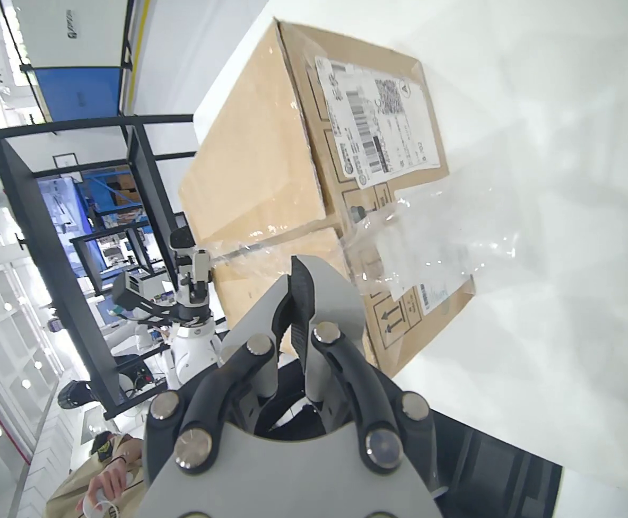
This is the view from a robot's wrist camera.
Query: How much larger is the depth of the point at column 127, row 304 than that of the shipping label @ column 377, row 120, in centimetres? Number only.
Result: 18.1
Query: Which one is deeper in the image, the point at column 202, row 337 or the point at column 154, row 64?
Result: point at column 154, row 64
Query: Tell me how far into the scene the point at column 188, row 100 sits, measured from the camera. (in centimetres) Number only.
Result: 200.7
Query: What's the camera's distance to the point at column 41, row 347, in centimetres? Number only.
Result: 391.7
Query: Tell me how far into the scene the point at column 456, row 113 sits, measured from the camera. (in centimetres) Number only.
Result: 23.1
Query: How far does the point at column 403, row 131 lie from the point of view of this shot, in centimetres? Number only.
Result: 20.1
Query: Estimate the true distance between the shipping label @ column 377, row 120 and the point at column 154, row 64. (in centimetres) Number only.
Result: 315.2
